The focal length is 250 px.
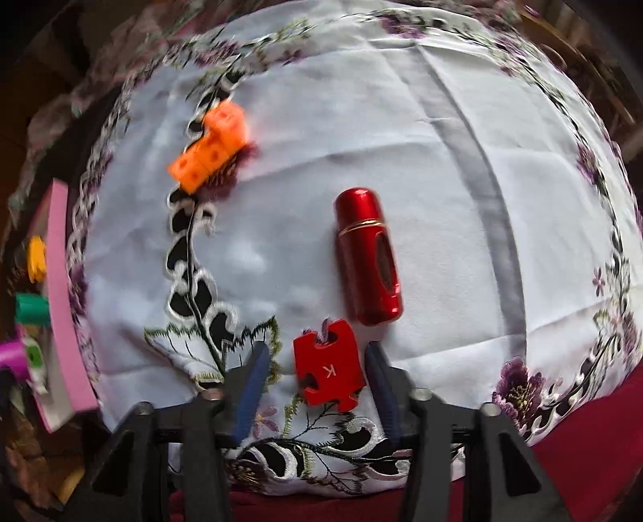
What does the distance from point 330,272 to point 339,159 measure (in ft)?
0.255

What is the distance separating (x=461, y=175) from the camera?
140mm

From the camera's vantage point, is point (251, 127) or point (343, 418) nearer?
point (343, 418)

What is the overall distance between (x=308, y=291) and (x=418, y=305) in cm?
6.5

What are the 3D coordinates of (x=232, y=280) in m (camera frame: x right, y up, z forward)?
(-0.052, 0.000, 0.148)

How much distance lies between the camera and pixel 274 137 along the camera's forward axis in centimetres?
16.1

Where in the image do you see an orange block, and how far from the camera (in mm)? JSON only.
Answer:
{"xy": [210, 147], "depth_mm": 140}

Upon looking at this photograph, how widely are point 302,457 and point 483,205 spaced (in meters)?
0.203

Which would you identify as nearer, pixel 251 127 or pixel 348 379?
pixel 348 379

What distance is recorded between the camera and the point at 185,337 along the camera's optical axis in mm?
140

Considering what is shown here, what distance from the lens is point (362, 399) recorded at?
0.419 feet

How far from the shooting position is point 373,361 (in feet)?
0.341

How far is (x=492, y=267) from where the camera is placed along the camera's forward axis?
5.09 inches

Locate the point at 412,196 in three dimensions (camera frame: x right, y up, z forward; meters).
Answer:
(0.062, 0.054, 0.143)

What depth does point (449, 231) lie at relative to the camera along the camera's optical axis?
0.450ft

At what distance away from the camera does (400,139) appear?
149mm

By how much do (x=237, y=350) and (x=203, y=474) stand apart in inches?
3.92

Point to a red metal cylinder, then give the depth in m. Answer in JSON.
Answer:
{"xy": [367, 257], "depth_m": 0.118}

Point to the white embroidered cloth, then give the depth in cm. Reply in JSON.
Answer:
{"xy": [442, 161], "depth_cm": 14.4}

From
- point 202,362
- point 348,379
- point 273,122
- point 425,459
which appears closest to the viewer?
point 425,459
